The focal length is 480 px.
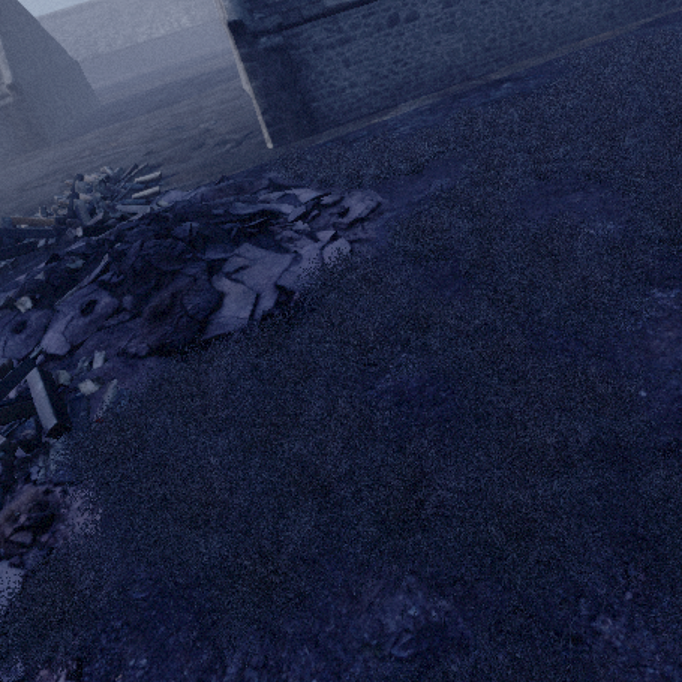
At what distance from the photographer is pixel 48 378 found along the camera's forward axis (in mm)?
6337

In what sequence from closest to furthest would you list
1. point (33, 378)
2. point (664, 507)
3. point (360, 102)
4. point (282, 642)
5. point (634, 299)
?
point (664, 507), point (282, 642), point (634, 299), point (33, 378), point (360, 102)

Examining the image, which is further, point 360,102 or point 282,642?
point 360,102

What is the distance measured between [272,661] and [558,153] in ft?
25.3

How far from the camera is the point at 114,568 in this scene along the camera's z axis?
164 inches

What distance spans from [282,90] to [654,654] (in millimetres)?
13439

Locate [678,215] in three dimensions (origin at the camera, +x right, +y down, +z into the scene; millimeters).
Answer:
(3931, -1474, 5242)

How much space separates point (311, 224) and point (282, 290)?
7.68 ft

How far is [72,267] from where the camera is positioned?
8.20m

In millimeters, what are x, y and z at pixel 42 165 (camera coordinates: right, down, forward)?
(-13314, -7962, 21673)

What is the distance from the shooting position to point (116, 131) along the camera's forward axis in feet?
79.3

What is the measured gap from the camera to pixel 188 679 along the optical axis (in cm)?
352

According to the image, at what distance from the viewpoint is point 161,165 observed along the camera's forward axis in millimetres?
15535

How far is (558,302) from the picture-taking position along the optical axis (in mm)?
4763

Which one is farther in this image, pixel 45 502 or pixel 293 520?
pixel 45 502

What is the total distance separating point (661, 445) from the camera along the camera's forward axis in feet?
12.0

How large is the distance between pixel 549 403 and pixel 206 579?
3071 mm

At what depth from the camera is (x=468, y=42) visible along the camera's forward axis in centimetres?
1312

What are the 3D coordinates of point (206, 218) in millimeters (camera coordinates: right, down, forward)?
(-2434, -2273, 8710)

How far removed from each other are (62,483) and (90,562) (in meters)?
1.30

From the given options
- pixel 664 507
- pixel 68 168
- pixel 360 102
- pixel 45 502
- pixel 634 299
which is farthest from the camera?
pixel 68 168

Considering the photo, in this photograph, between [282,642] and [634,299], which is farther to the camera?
[634,299]

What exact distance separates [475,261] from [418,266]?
735 mm
